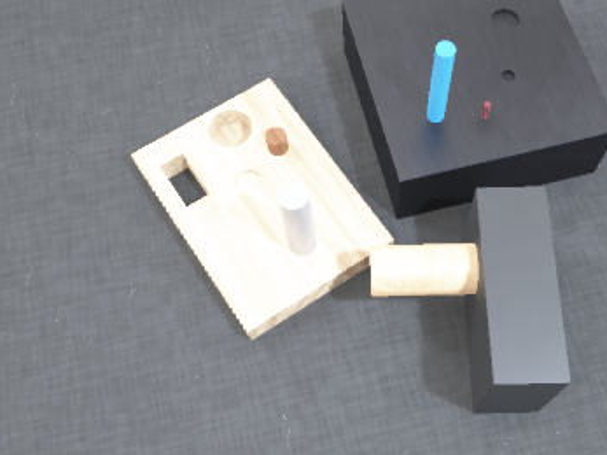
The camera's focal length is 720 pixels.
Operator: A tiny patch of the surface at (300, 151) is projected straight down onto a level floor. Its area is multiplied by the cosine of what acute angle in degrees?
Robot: approximately 0 deg
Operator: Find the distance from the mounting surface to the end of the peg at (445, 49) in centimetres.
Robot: approximately 7 cm
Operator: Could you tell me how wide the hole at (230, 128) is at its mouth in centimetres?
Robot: approximately 3 cm
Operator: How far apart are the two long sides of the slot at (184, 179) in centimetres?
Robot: approximately 2 cm
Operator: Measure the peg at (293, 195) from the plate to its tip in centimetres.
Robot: approximately 7 cm
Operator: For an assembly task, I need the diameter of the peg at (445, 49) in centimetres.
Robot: approximately 1 cm
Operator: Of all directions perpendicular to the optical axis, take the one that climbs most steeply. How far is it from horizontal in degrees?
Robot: approximately 26 deg
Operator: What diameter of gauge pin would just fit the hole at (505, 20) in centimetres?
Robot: approximately 2 cm
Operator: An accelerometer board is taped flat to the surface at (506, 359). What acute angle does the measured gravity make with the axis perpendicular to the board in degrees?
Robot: approximately 0 deg
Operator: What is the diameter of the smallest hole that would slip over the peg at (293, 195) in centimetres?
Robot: approximately 2 cm
